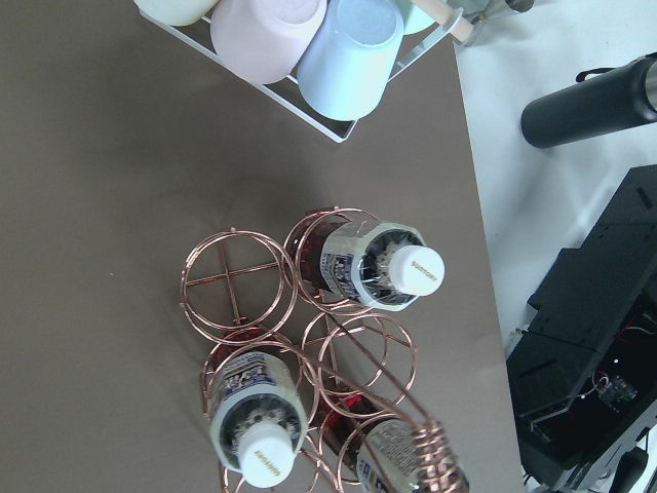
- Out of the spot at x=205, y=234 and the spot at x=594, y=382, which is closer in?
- the spot at x=205, y=234
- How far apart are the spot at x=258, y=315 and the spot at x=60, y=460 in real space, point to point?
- I'd say 8.6 inches.
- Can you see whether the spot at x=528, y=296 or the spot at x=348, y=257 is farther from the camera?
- It would be the spot at x=528, y=296.
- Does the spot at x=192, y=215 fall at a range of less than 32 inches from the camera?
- yes
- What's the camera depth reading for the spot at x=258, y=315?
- Its depth is about 18.8 inches.
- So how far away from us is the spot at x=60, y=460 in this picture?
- Roughly 17.0 inches from the viewpoint.
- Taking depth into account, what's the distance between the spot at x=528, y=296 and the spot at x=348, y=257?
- That's roughly 18.0 inches.
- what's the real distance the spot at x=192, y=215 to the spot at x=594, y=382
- Around 22.4 inches, point to point.
